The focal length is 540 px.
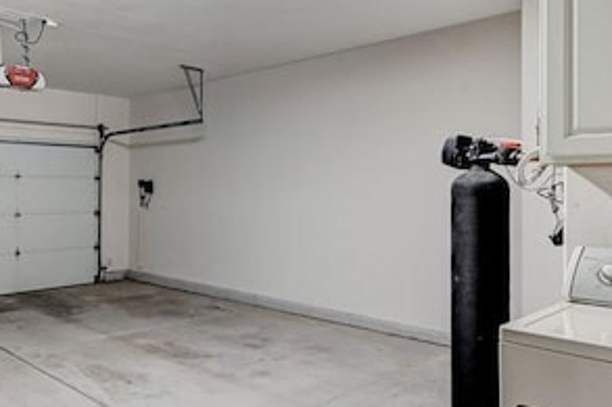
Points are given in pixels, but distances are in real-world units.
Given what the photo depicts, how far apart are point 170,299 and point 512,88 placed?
14.3ft

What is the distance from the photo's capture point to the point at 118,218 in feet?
25.8

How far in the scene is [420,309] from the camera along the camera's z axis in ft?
16.4

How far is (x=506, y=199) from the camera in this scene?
9.52 feet

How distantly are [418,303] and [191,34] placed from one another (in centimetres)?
311

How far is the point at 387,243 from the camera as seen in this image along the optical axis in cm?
523

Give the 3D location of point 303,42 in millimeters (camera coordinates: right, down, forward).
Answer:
(-70, -1500, 5136)

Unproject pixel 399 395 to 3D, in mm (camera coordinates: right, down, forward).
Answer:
(537, 1182, 3482)

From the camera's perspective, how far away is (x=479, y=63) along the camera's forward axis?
15.4 ft

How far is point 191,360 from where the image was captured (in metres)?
4.20

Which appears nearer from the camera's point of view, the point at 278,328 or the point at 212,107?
the point at 278,328

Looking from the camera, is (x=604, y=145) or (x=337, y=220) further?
(x=337, y=220)

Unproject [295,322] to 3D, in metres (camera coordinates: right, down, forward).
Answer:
(-0.16, 1.21, 5.56)

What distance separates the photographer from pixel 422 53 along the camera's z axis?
197 inches

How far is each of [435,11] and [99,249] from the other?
558cm

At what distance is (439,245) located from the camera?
492 centimetres

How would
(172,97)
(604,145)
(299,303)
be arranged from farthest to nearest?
(172,97)
(299,303)
(604,145)

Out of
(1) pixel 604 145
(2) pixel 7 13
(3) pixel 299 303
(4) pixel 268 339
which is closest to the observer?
(1) pixel 604 145

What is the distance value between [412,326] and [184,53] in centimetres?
340

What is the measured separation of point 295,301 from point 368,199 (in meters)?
1.44

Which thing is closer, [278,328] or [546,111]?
[546,111]

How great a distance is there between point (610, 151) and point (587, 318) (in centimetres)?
46

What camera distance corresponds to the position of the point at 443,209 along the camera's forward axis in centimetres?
489
